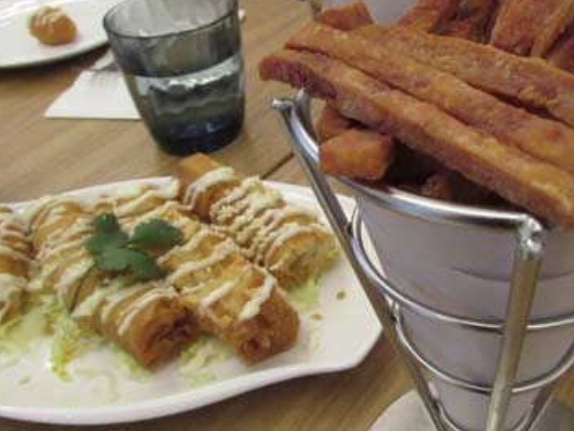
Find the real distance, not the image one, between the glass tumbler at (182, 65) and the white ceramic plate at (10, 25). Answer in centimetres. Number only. 25.4
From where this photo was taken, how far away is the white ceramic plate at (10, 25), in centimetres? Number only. 72.5
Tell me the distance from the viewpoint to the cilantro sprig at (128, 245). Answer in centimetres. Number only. 43.8
